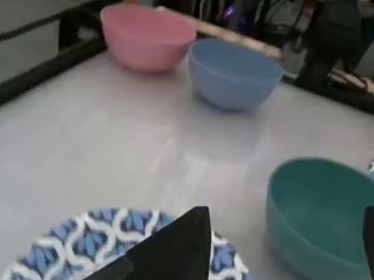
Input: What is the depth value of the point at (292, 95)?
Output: The camera is 0.75 m from the point at (292, 95).
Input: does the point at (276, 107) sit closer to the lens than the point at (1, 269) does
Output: no
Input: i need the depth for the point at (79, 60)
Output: Close to 0.67 m.
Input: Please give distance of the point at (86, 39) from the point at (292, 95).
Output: 0.40 m
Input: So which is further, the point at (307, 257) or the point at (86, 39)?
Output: I think the point at (86, 39).
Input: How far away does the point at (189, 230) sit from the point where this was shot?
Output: That's 0.09 m.
